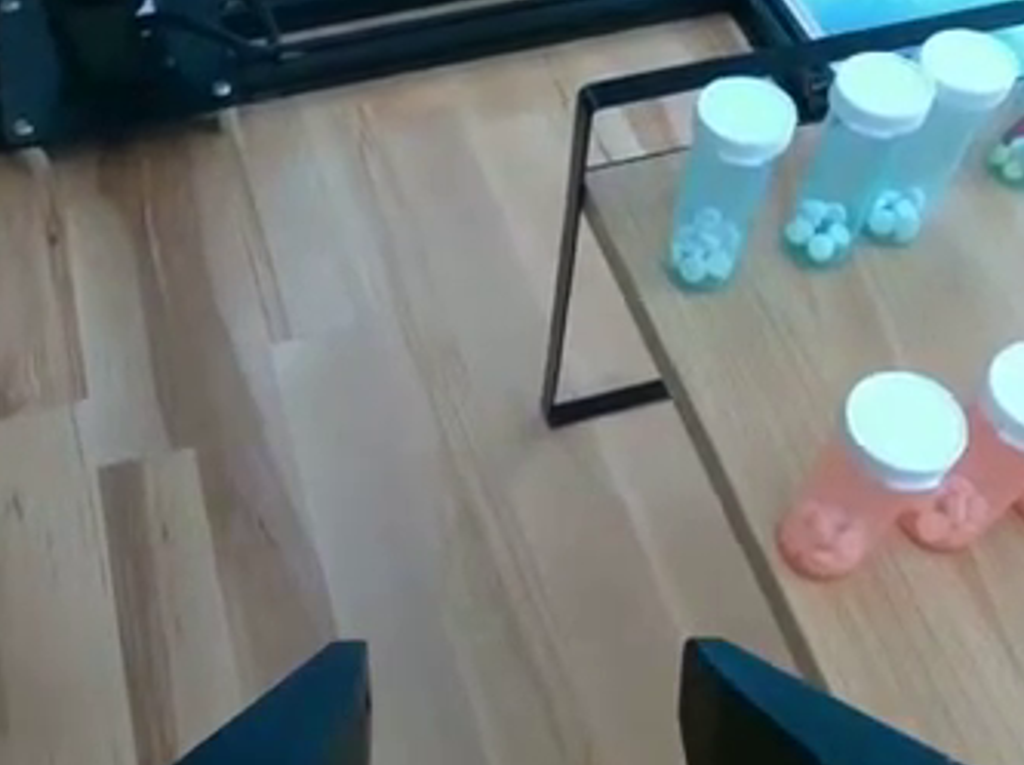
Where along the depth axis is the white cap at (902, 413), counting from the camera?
~21.7 cm
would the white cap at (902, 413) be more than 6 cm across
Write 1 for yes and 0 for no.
0
